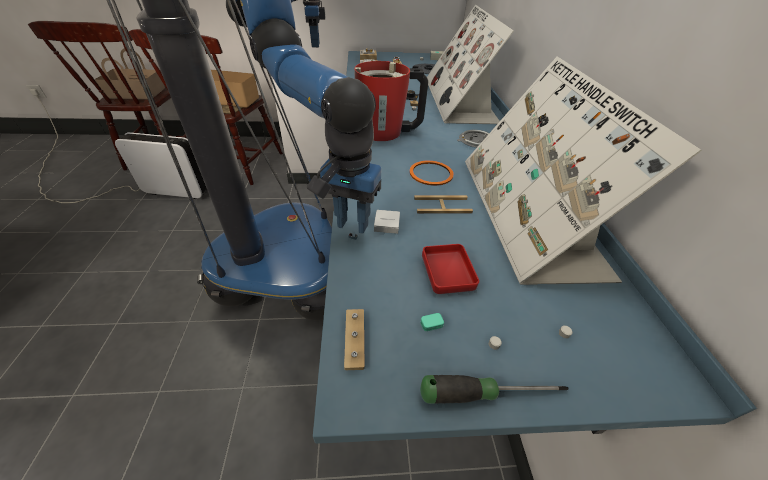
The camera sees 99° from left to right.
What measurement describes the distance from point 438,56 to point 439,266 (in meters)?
1.36

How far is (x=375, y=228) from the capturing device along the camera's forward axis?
67.1 centimetres

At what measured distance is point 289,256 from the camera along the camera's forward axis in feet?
4.40

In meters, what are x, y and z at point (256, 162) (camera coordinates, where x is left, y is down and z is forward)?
(0.914, -0.556, 2.367)

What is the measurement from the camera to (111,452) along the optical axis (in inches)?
41.55

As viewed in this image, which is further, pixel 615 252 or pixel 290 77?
pixel 615 252

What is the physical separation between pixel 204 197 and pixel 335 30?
1.24 m

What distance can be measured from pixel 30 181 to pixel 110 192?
1.825 feet

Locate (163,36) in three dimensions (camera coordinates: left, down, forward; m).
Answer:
(0.512, -0.473, 0.767)

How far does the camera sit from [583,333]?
1.710 ft

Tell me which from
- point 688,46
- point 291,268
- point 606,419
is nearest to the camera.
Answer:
point 606,419

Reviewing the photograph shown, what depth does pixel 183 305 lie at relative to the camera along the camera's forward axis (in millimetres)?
1467

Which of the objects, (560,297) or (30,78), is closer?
(560,297)

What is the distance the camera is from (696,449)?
0.50m

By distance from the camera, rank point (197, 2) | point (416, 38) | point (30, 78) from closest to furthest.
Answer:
point (416, 38), point (197, 2), point (30, 78)

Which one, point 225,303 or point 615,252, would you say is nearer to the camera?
point 615,252

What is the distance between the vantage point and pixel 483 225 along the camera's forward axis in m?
0.70

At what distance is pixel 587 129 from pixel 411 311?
1.452ft

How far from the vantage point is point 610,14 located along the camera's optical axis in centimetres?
66.7

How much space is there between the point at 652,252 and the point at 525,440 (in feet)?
2.48

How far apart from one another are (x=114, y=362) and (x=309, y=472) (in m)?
0.87

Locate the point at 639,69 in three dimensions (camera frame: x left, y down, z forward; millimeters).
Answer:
(-463, -309, 598)

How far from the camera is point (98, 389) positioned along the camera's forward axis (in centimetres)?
119.4
